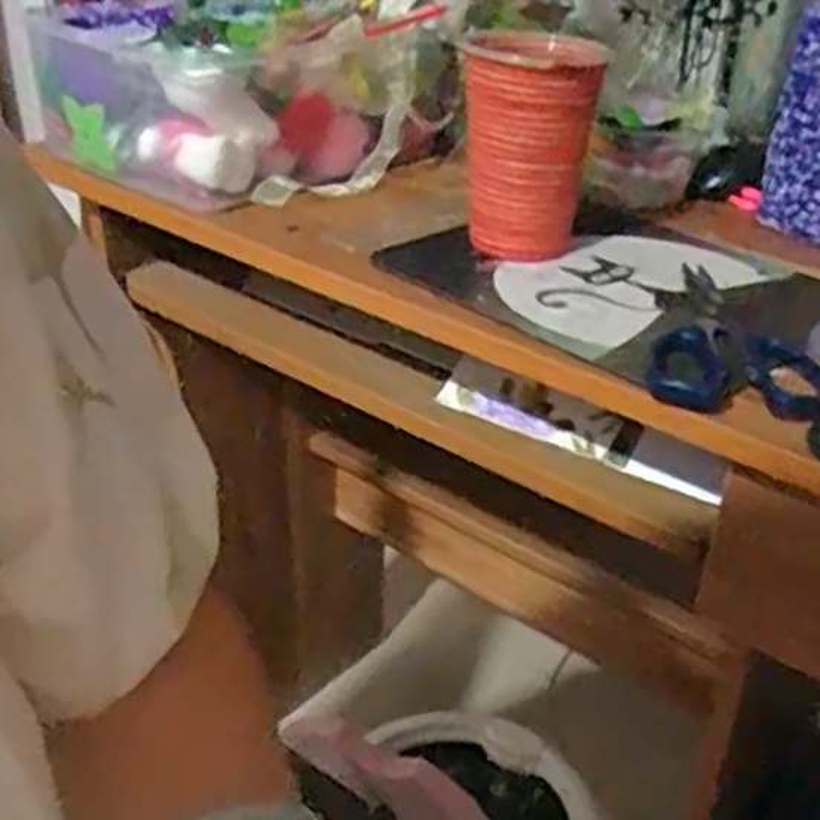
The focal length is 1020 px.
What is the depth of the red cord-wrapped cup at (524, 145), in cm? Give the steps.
Edges: (533, 32), (533, 262)
Actual size ≈ 14.1 cm
Size in the image = 262 − 32 = 230 px
Distance = focal length × actual size / size in the image = 1020 × 14.1 / 230 = 62.5 cm
